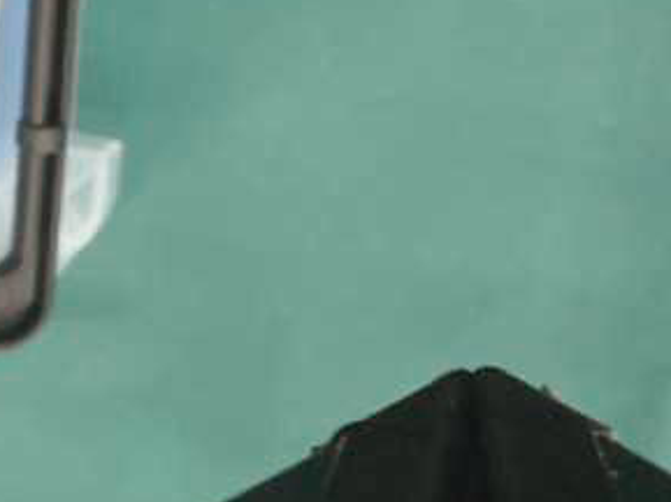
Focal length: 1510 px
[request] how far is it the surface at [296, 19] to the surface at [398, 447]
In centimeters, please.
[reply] Around 29.7cm, point to point.
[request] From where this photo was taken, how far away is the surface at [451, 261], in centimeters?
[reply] About 42.7cm.
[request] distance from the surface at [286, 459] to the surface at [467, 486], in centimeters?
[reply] Roughly 31.2cm.
